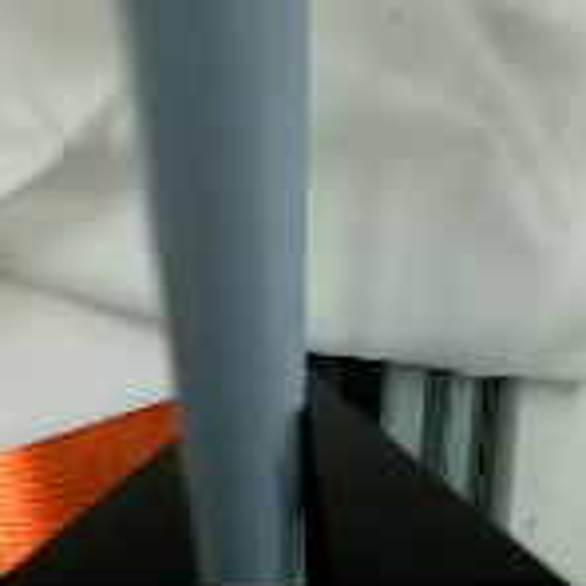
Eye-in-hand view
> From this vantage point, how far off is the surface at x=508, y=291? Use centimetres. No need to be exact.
27 centimetres.
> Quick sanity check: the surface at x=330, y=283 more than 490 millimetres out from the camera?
No.
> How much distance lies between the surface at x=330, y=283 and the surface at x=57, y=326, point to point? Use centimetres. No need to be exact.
8 centimetres.
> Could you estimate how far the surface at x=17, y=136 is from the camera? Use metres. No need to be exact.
0.23 metres.
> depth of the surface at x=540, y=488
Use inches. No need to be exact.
12 inches.
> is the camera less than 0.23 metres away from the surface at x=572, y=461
No.
